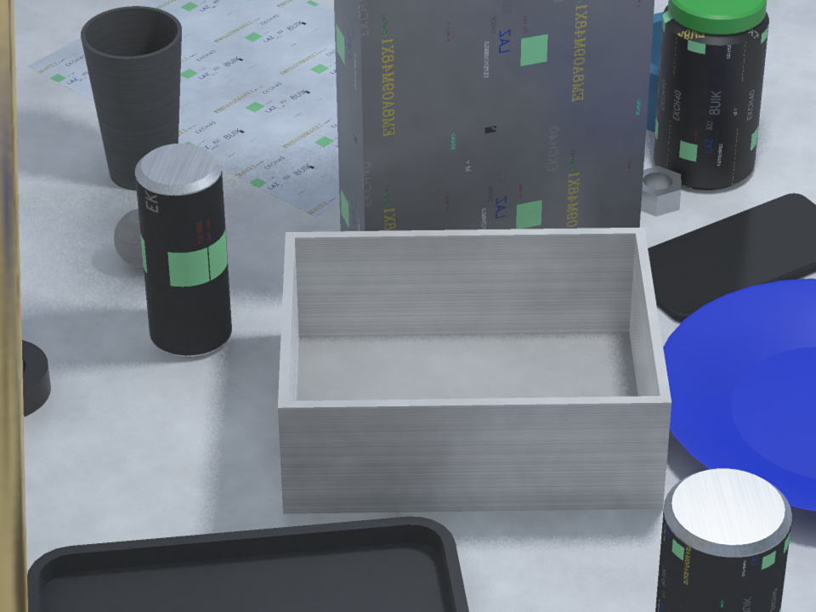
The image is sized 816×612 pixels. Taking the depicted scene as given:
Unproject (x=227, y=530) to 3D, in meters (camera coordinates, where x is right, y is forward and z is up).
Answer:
(-0.106, 1.412, -0.131)

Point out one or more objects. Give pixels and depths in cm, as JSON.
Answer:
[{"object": "can", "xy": [184, 249], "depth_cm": 148.2}, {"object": "cup", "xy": [133, 83], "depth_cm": 162.2}]

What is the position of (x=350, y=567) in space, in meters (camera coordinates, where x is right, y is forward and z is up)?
(-0.033, 1.383, -0.150)

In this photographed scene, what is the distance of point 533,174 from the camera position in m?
1.559

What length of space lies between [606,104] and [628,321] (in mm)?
139

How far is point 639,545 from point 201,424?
283 millimetres

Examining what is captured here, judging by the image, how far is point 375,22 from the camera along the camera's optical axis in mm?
1451

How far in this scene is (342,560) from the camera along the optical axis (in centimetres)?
138.7

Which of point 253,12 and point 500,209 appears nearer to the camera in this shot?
point 500,209

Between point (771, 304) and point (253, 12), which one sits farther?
point (253, 12)

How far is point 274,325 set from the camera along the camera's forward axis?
1.566m

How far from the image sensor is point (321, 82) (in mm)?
1795

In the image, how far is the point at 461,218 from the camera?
156.2cm

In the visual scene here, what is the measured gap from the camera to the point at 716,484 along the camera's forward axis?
126.0 centimetres

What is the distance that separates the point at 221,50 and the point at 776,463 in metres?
0.600

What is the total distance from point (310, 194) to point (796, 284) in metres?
0.347

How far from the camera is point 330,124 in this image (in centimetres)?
175.1

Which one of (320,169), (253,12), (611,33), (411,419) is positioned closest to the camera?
(411,419)
